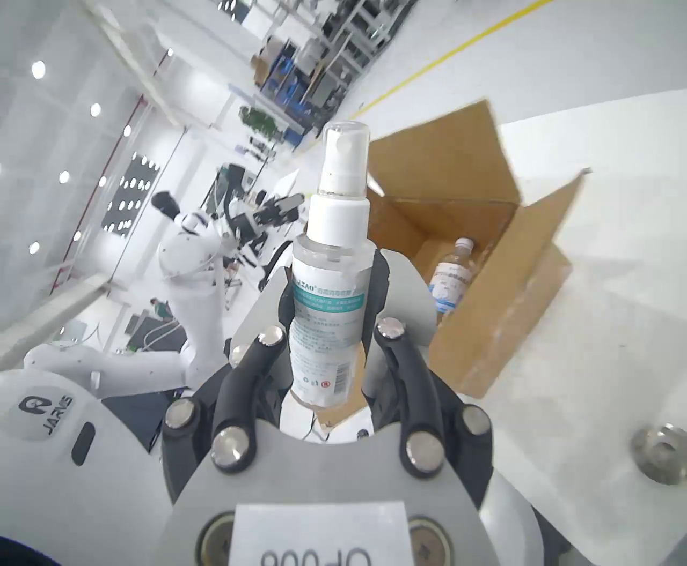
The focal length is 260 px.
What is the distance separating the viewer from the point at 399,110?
8.800 feet

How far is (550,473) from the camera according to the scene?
0.265 m

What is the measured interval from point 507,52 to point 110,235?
851.5 centimetres

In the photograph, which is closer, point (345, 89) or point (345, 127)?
point (345, 127)

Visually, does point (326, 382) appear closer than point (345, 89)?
Yes

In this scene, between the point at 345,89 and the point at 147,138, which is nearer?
the point at 345,89

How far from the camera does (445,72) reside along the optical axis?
2.180 meters

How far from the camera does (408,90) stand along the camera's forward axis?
2709 millimetres

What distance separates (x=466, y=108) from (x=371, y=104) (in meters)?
4.006

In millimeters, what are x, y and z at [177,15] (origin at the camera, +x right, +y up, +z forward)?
(-2854, 4776, 4368)

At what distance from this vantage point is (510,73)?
1.495 meters

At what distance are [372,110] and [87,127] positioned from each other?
226.86 inches

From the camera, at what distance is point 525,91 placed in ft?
4.414

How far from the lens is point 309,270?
0.108 m

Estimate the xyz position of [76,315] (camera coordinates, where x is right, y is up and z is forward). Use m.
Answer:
(-6.114, -1.053, 5.859)

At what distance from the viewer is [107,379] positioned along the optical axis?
483 mm

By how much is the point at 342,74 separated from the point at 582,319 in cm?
601.1
